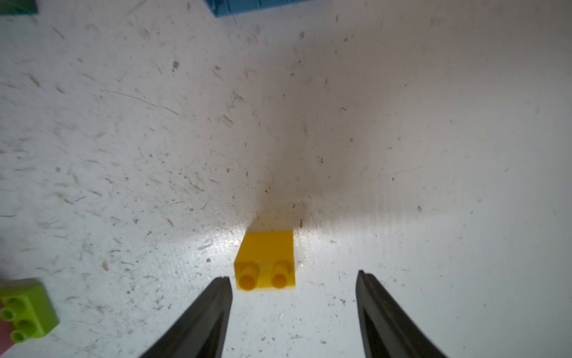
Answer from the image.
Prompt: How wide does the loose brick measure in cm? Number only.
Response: 3.2

